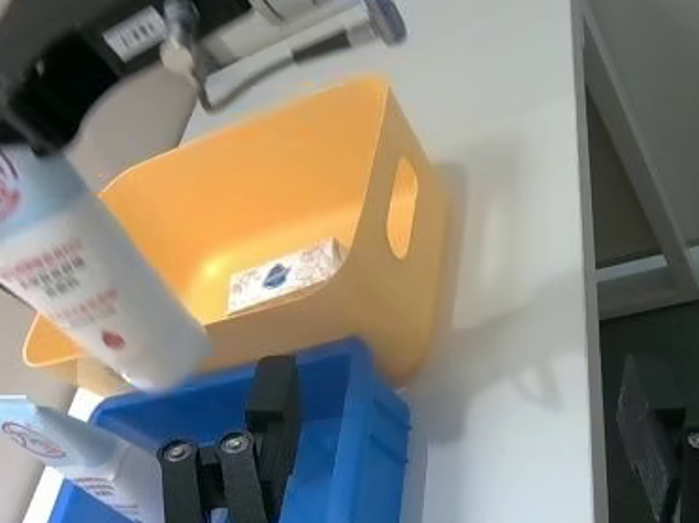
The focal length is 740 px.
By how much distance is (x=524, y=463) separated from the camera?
15.80 inches

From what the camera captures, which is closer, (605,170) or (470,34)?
(470,34)

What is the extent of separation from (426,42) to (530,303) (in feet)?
1.211

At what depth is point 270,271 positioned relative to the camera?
0.615 meters

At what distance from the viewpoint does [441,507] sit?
1.370ft

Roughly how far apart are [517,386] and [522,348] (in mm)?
26

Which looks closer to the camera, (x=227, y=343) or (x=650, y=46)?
(x=227, y=343)

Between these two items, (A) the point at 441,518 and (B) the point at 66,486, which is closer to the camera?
(A) the point at 441,518

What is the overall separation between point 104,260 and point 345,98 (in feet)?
0.798

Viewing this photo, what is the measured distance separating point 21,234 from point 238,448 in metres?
0.196

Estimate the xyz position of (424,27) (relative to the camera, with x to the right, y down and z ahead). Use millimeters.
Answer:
(78, -238, 760)

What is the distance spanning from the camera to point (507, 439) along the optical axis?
417mm

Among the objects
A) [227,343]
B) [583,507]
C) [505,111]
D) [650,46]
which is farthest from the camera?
[650,46]

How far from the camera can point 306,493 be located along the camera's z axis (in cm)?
47.5

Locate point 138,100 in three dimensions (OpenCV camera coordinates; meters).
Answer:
(-0.240, -0.184, 0.893)

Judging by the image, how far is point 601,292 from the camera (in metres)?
1.142

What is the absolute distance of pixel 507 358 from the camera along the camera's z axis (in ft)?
1.484

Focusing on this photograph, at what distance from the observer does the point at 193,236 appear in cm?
64.2

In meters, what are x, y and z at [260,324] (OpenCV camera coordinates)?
(-0.049, 0.036, 0.428)

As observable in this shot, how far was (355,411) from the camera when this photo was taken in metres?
0.406

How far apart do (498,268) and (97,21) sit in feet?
1.054

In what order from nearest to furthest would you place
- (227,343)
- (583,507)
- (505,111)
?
1. (583,507)
2. (227,343)
3. (505,111)

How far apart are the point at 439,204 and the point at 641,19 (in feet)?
1.367
